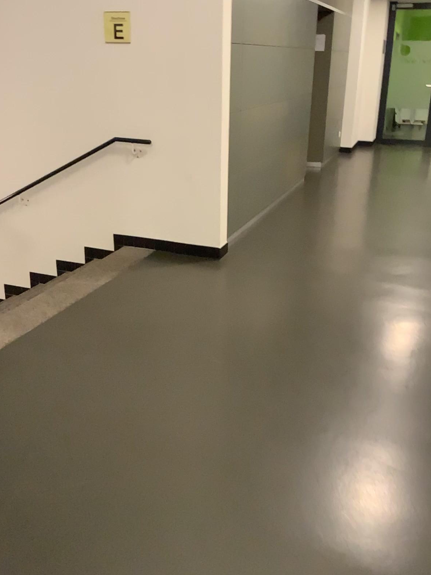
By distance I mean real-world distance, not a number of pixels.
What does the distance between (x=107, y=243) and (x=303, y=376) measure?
2.60m

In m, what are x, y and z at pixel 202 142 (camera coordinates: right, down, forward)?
(-0.10, -1.09, 4.30)

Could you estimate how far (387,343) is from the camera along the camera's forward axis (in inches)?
127

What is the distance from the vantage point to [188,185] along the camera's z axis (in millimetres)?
4488

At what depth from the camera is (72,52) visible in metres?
4.44

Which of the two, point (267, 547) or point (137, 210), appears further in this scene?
point (137, 210)

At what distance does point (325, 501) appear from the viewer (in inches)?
82.4

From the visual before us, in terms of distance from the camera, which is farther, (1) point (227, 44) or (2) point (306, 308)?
(1) point (227, 44)

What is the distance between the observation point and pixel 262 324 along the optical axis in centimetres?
345

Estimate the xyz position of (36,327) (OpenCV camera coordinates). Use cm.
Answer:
(-104, 23, 338)

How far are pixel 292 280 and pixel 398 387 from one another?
1444mm

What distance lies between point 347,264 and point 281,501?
8.61ft

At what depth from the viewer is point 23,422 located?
2.51 meters

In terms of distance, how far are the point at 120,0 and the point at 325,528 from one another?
3785mm

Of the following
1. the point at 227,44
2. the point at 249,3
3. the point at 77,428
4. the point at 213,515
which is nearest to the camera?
the point at 213,515

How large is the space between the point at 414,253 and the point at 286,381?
2.34m

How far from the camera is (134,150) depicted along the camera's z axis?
179 inches

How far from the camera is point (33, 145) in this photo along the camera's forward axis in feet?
15.9

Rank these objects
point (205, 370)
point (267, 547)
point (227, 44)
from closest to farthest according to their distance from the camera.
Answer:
point (267, 547), point (205, 370), point (227, 44)

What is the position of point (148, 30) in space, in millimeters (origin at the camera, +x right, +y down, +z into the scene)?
(-492, -1877, 4160)

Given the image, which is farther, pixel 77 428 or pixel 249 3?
pixel 249 3

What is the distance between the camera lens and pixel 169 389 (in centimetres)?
277

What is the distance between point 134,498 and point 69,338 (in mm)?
1366
